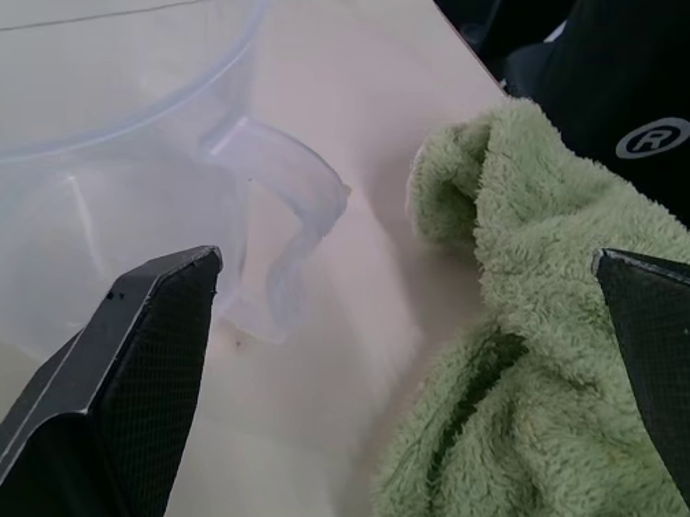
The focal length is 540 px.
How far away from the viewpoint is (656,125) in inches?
15.41

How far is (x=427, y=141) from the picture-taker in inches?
7.26

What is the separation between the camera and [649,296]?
0.285 feet

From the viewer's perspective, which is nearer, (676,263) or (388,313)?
(676,263)

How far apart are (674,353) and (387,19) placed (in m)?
0.24

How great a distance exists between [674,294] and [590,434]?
6.3 centimetres

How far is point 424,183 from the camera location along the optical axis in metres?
0.18

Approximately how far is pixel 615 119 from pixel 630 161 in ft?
0.12

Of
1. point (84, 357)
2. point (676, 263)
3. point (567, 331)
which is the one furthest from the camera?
point (567, 331)

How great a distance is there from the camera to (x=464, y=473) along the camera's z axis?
14.6cm

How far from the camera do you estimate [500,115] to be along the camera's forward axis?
173 millimetres

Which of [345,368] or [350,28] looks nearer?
[345,368]

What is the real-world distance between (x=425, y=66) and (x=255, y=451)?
195 mm

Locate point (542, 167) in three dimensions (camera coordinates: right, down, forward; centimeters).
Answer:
(6.2, -2.9, 17.3)

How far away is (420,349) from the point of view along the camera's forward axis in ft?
0.59

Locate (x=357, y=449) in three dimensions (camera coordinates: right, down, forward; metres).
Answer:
(0.003, 0.056, 0.160)

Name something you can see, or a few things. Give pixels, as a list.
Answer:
- green towel (531, 357)
- clear cup (62, 152)

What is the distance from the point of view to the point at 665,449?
0.08 meters
